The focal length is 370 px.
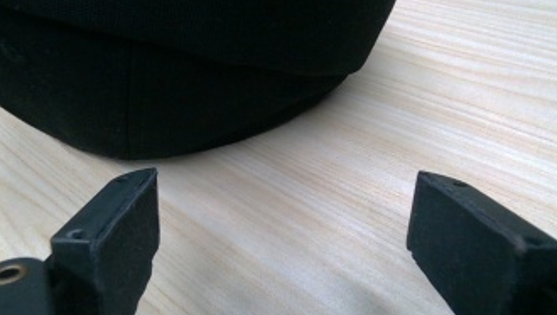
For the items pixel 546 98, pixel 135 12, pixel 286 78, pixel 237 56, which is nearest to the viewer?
pixel 135 12

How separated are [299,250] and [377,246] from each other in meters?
0.026

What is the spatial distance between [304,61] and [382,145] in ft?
0.167

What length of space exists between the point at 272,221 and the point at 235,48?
0.062 meters

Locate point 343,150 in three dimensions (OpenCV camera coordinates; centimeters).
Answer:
(2.7, -0.3, 15.6)

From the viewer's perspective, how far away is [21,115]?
14.0 cm

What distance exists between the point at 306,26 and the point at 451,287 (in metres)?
0.088

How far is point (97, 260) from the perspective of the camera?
2.35 inches

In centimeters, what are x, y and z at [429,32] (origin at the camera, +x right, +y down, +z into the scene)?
(8.3, -6.9, 21.1)

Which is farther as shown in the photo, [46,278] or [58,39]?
[58,39]

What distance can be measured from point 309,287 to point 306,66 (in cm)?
7.6

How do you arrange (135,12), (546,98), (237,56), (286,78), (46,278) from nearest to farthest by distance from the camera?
(46,278) < (135,12) < (237,56) < (286,78) < (546,98)

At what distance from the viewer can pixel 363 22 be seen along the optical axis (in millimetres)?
140

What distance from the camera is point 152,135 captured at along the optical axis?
136 mm

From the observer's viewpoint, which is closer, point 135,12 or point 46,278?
point 46,278

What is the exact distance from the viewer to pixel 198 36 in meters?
0.107

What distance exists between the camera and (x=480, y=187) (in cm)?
14.1

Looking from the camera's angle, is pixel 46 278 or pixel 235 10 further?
pixel 235 10

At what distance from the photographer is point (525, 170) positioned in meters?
0.146

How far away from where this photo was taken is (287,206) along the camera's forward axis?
138 millimetres

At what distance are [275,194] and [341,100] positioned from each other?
0.206ft

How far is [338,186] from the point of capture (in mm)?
144

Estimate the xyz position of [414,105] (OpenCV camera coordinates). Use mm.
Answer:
(61, -24, 173)
